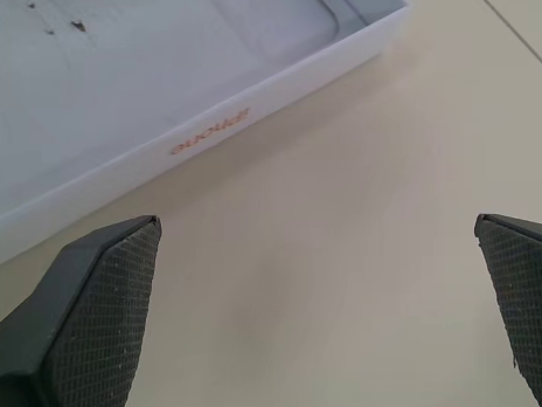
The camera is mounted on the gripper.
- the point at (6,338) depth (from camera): 5.9 centimeters.
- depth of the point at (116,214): 15.0 centimeters.
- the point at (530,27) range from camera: 23.3 centimeters.
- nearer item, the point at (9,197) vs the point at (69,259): The point at (69,259).
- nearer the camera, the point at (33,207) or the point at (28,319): The point at (28,319).
